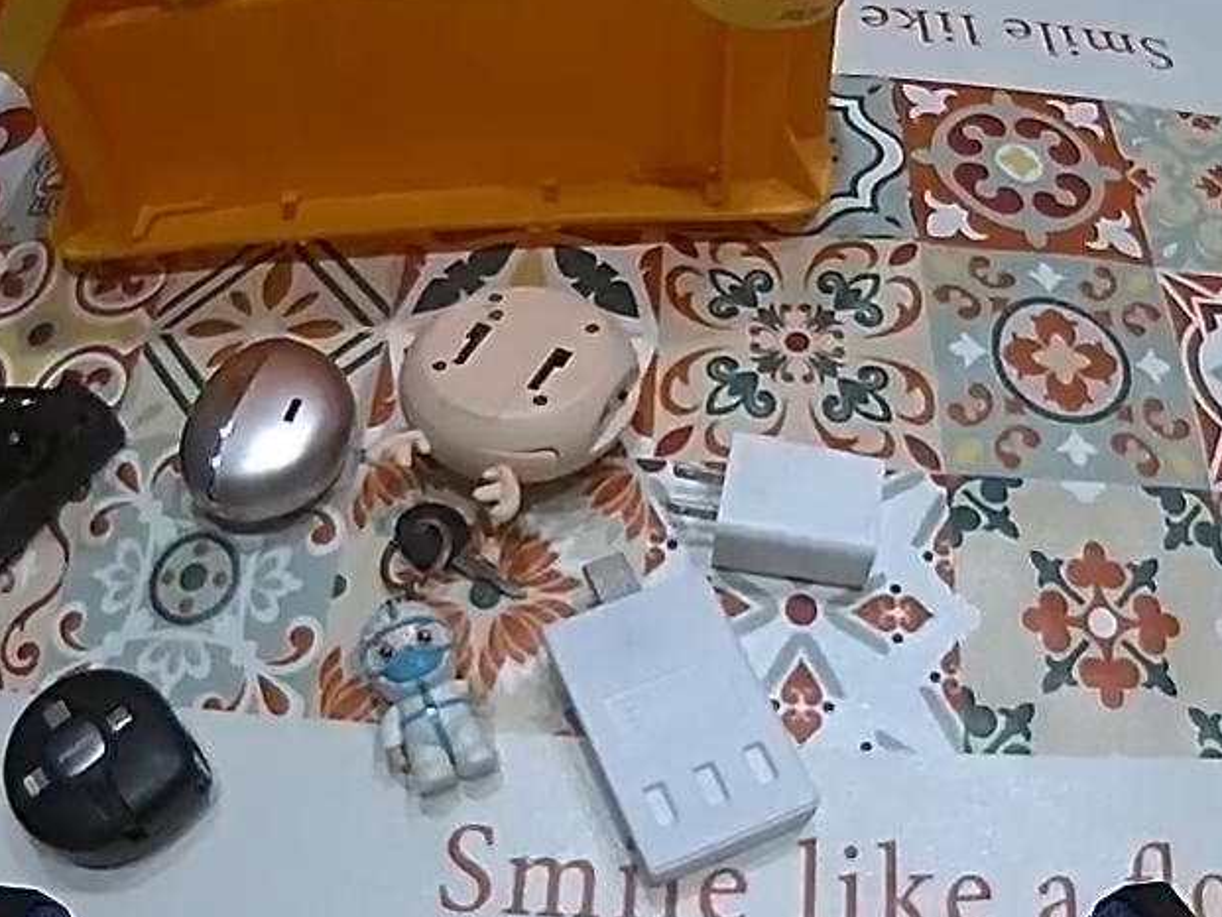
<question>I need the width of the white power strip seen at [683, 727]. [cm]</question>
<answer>I'd put it at 5.0 centimetres.</answer>
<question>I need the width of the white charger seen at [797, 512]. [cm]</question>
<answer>I'd put it at 4.7 centimetres.</answer>
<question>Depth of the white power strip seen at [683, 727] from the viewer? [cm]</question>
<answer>Roughly 31.3 centimetres from the viewpoint.</answer>
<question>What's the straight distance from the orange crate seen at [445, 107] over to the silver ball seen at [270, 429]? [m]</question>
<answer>Just about 0.124 metres.</answer>
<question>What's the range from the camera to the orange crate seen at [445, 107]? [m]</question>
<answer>0.382 metres, roughly.</answer>
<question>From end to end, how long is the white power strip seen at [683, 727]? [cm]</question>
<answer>It comes to about 7.7 centimetres.</answer>
